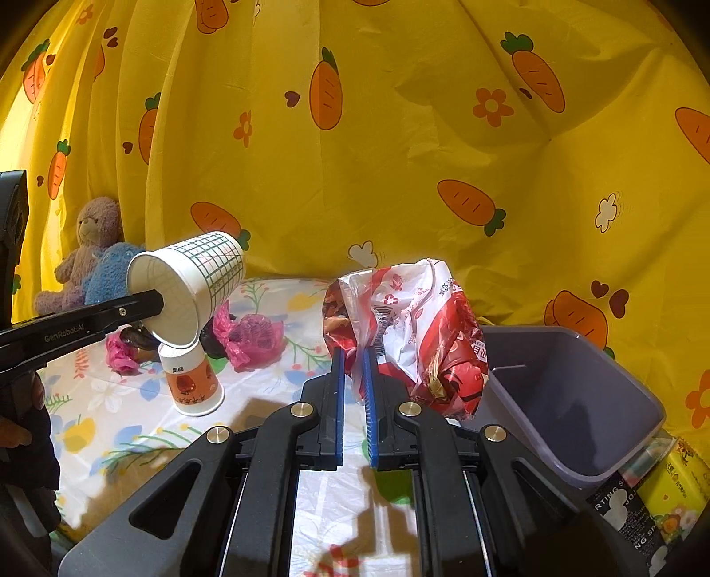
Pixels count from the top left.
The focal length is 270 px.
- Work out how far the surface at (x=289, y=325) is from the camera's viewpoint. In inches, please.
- Its depth is about 17.9 inches.
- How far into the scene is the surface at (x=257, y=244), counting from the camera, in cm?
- Close to 59.1 centimeters.
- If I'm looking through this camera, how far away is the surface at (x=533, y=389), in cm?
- Close to 34.9 centimeters.
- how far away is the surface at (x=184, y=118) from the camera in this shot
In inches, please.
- 16.7 inches or so.
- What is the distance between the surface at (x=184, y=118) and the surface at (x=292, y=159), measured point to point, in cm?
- Close to 29.6 centimeters.
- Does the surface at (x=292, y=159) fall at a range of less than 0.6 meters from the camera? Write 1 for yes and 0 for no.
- 1
